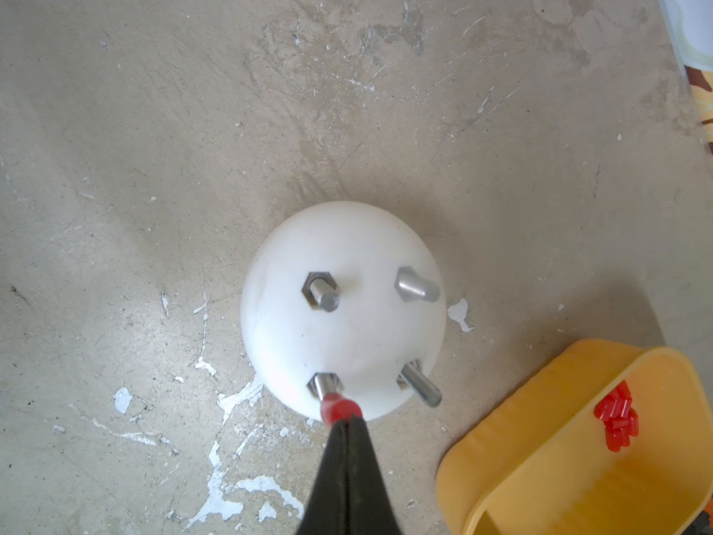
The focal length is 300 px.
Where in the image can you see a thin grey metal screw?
(322, 384)

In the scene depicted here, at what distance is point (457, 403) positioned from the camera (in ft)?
0.924

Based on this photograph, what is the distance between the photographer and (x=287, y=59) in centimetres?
21.8

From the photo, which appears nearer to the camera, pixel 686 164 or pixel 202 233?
pixel 202 233

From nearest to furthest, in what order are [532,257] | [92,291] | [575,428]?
[92,291]
[532,257]
[575,428]

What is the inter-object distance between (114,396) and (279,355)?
0.165 metres

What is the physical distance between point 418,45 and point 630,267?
0.298 m

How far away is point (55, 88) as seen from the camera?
18.4 centimetres

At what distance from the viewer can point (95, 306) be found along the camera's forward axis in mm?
200

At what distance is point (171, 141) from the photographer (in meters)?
0.203

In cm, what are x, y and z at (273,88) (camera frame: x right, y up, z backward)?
(-6.1, 12.3, -21.7)

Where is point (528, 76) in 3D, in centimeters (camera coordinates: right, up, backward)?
(15.1, 15.8, -27.1)

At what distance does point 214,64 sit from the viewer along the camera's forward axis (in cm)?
20.6

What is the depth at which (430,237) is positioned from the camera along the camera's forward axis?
10.24 inches

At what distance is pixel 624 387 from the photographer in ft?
1.030

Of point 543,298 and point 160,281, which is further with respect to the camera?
point 543,298

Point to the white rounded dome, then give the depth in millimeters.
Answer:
(348, 334), 131 millimeters

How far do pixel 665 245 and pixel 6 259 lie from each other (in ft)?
1.892

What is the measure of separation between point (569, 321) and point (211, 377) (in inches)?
13.12
